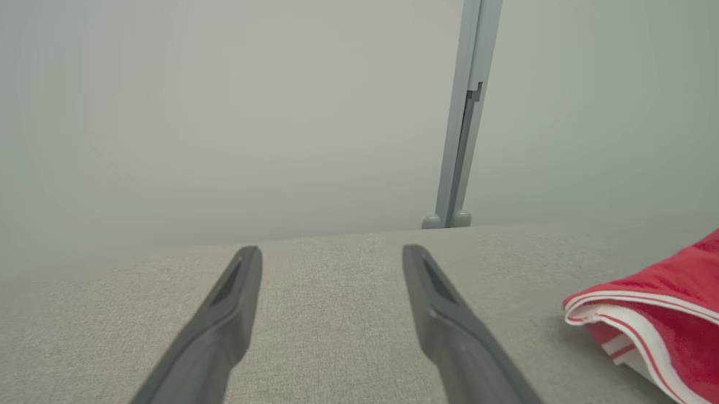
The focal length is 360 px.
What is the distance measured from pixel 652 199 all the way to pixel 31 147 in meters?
1.296

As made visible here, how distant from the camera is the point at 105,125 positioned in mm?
573

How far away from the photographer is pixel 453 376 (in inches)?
2.77

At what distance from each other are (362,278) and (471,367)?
0.883 feet

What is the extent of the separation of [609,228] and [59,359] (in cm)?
60.0

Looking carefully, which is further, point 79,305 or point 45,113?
point 45,113

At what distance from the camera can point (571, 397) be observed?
220 millimetres

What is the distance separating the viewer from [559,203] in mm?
820

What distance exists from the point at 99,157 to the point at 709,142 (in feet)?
4.203

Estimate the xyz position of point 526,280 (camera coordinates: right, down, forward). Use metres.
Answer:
(0.158, 0.075, 0.336)

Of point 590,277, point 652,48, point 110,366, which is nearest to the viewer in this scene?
point 110,366

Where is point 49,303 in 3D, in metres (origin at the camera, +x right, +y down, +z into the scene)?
(-0.294, 0.095, 0.304)

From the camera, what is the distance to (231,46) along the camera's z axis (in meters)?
0.571

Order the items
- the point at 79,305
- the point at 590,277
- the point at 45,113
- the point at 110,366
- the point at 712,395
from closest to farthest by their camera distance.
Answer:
the point at 712,395
the point at 110,366
the point at 79,305
the point at 590,277
the point at 45,113

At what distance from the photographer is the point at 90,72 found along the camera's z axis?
0.540 m

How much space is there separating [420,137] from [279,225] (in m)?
0.327

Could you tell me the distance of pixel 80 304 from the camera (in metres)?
0.300

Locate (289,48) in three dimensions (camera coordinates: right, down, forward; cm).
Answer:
(-11.5, -25.0, 59.1)

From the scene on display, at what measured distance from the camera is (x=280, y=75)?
0.603 metres

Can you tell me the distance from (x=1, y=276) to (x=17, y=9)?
50.4 centimetres

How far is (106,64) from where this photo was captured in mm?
542

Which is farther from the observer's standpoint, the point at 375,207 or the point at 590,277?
the point at 375,207

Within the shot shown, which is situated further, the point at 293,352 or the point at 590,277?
the point at 590,277
